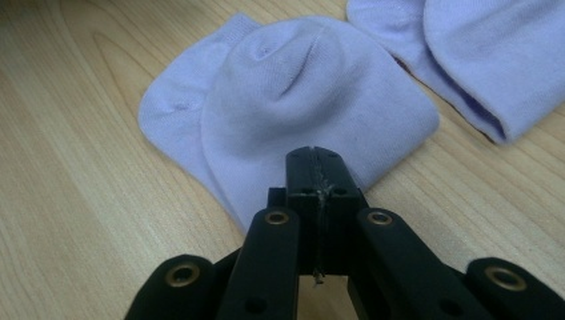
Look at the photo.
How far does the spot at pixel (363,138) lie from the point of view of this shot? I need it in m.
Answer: The estimated depth of the spot at pixel (363,138) from the camera is 0.113 m.
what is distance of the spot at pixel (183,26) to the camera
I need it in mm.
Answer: The spot at pixel (183,26) has a depth from the camera of 148 mm.
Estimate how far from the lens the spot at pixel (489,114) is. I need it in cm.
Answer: From where the picture was taken, the spot at pixel (489,114) is about 11.5 cm away.
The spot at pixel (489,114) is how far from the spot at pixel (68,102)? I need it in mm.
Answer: The segment joining the spot at pixel (68,102) and the spot at pixel (489,114) has a length of 186 mm.
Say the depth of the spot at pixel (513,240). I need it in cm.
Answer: The z-distance from the camera to the spot at pixel (513,240) is 10.4 cm.
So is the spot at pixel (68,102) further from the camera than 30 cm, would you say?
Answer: no
